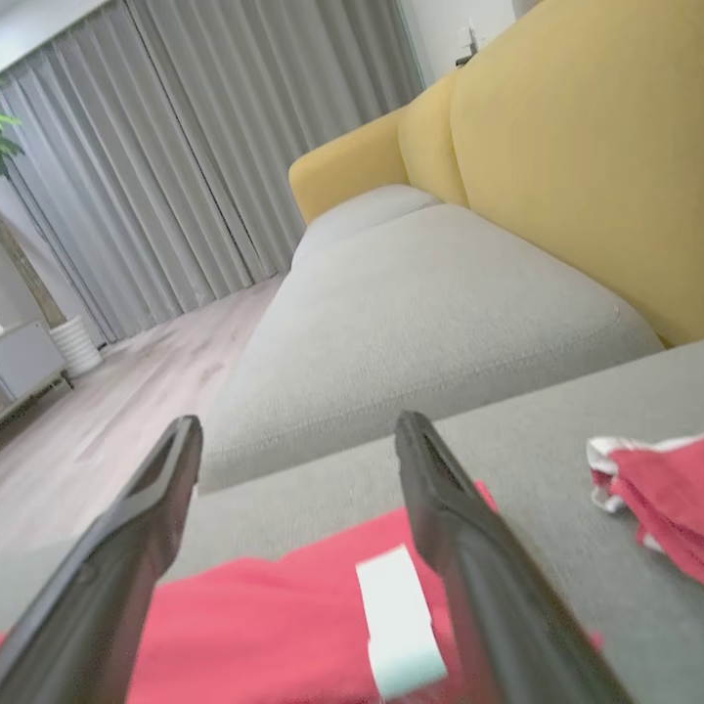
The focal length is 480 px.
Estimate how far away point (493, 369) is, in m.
0.495
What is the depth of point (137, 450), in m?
1.659
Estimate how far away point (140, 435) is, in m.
1.768
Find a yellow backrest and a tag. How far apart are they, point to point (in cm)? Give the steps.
Yellow backrest: at (693, 147), depth ≈ 40.7 cm
Tag: at (399, 617), depth ≈ 18.8 cm
Gap in the image plane ≈ 43.3 cm
Depth gap = 40.7 − 18.8 = 21.9 cm
Straight-line distance = √(gap in the image plane² + depth gap²) = √(43.3² + 21.9²) = 48.5 cm
